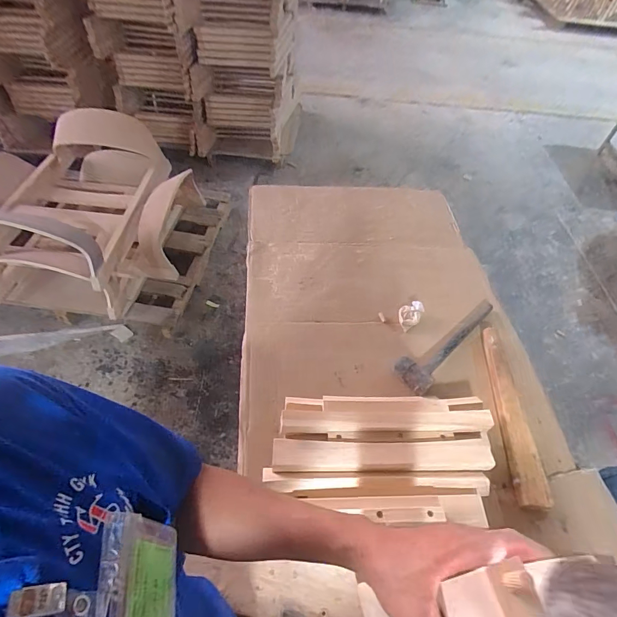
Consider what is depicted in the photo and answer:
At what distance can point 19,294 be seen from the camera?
1594 millimetres

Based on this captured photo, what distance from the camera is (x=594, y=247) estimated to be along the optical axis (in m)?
2.367

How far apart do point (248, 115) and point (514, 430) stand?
2.204 m

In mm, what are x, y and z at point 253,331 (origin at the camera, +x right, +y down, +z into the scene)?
(-121, 51, 824)

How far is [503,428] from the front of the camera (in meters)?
0.721

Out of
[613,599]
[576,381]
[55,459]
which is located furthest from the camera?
[576,381]

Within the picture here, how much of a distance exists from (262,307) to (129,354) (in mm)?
1046

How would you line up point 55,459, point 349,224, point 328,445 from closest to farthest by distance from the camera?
point 55,459, point 328,445, point 349,224

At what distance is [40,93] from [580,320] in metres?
3.083

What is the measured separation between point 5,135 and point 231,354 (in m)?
1.914

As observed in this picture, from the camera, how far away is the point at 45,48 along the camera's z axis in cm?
185.6

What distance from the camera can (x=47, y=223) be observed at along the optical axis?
1.240 metres

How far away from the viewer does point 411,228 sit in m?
1.096

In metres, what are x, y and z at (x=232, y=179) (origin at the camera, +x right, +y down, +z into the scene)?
(-0.482, -0.823, 2.399)

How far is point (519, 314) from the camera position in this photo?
78.76 inches

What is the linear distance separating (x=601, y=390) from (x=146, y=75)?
2868 mm

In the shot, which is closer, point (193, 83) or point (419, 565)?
point (419, 565)

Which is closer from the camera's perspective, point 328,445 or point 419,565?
point 419,565

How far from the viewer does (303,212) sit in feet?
3.532

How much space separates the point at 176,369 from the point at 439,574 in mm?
1484

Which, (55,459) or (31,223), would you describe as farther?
(31,223)

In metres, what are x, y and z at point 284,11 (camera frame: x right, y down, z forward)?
(-0.124, -1.551, 1.966)

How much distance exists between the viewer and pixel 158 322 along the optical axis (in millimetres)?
1622
